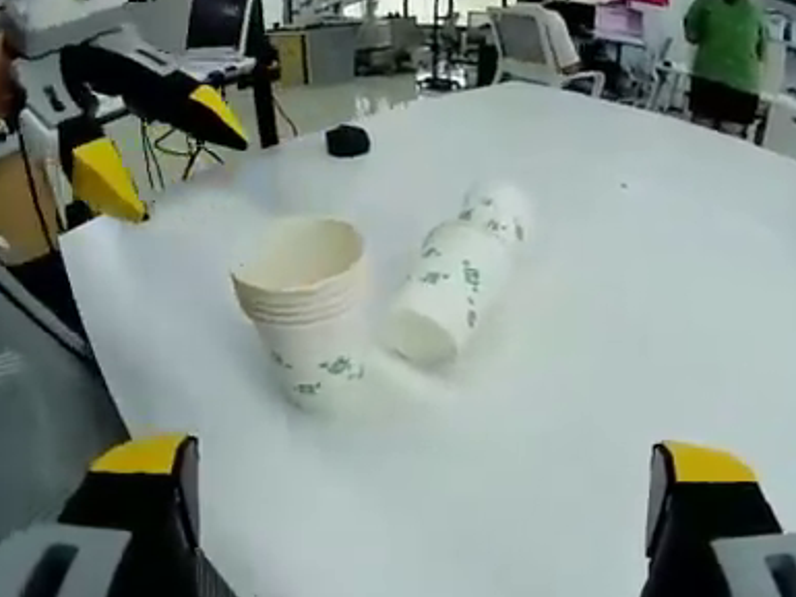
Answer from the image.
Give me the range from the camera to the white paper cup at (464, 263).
28.8cm.

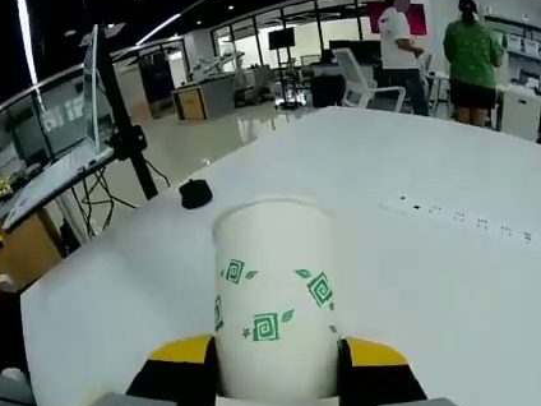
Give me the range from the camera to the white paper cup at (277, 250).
10.3cm.

